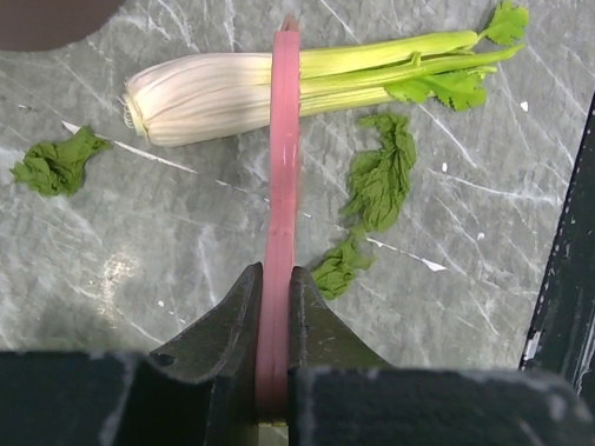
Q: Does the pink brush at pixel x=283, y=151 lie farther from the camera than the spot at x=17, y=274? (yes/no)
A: no
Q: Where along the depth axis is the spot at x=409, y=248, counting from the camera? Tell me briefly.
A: 0.395m from the camera.
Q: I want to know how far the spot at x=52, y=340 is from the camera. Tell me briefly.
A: 0.322m.
